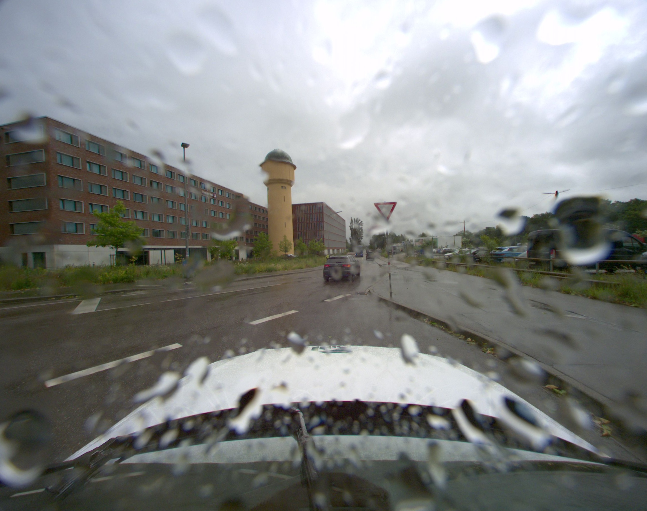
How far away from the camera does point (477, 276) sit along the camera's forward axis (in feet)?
38.7

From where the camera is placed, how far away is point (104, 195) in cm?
3712

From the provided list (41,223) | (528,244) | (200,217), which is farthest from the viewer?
(200,217)

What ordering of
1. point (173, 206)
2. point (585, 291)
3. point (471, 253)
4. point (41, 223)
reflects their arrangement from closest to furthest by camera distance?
point (585, 291) → point (471, 253) → point (41, 223) → point (173, 206)

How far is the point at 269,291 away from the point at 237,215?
6807 cm

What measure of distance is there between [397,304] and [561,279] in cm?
572

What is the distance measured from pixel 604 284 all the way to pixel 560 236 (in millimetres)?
8141

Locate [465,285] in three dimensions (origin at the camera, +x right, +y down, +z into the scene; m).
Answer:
(5.08, 1.14, 8.94)

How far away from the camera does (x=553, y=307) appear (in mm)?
5340

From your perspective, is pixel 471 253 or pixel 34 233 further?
pixel 34 233

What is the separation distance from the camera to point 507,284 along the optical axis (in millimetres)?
9380

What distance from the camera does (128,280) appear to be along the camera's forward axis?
14.4 meters

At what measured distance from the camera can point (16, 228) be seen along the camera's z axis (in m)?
32.6

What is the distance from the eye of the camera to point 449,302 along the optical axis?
20.7 ft

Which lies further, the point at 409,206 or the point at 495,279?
the point at 495,279

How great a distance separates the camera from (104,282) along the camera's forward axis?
14017 mm

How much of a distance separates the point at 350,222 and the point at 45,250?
44.0 meters

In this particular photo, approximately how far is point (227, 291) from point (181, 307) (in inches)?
116

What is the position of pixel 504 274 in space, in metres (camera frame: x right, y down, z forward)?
(7.45, 0.86, 10.21)

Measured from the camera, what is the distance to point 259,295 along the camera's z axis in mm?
8932

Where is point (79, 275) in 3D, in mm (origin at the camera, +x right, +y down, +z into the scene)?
(-14593, 1226, 14206)

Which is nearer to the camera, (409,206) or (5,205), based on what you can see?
(409,206)

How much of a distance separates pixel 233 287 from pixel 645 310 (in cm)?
1280
